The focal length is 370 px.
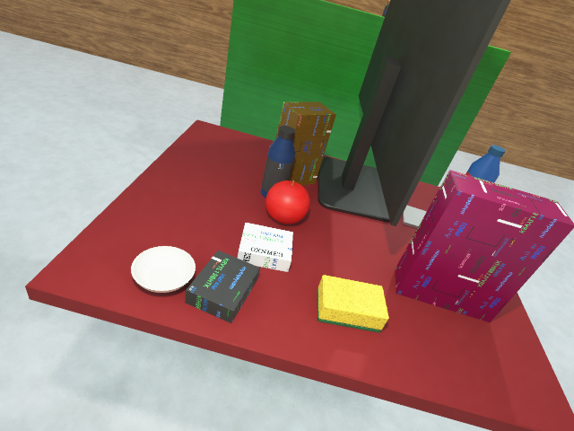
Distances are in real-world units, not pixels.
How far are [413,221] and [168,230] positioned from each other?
0.49 meters

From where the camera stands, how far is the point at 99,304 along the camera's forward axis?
1.534ft

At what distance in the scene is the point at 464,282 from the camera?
0.56 meters

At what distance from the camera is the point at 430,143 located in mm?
460

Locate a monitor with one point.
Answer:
(408, 101)

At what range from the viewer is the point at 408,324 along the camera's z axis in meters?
0.55

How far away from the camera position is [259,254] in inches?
22.26

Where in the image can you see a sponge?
(352,303)

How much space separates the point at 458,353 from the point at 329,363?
203 millimetres

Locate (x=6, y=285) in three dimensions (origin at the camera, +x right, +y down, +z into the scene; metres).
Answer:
(-1.139, 0.286, 1.483)

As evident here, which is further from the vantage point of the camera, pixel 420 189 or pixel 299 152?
pixel 420 189

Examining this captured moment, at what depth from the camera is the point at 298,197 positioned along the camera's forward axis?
2.095 feet

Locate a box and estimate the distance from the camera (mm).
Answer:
(266, 247), 582 mm

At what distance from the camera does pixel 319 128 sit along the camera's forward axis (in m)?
0.72

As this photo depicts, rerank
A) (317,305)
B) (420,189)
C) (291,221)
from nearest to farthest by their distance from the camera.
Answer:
(317,305) < (291,221) < (420,189)

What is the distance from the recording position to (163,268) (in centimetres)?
53.1

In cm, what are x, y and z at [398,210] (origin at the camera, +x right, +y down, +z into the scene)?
(15.9, -0.7, 52.1)

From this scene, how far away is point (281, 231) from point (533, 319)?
6.591 feet

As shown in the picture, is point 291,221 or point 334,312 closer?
point 334,312

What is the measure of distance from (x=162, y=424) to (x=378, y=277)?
3.294 ft
